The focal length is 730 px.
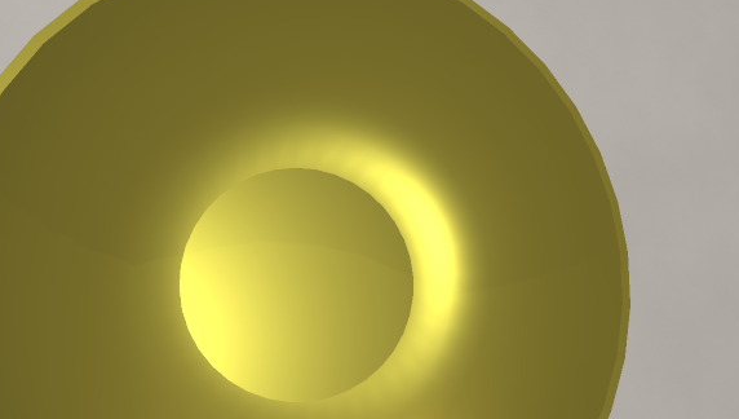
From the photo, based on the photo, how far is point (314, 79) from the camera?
253 millimetres

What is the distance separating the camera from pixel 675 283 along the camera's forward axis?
294 mm

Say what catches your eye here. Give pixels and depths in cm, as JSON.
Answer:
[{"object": "bowl", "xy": [283, 256], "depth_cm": 24.9}]

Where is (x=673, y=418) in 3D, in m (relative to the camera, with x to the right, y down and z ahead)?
(0.122, 0.084, 0.281)

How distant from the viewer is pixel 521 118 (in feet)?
0.813

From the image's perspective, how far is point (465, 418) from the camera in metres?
0.242

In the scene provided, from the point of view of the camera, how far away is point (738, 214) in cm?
30.9

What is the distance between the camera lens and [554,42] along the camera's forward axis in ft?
0.985

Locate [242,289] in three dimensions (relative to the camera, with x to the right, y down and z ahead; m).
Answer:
(-0.042, 0.026, 0.243)

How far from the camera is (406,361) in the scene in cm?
25.2

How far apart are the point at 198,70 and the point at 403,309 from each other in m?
0.106

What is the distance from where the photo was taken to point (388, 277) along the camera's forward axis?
0.257m
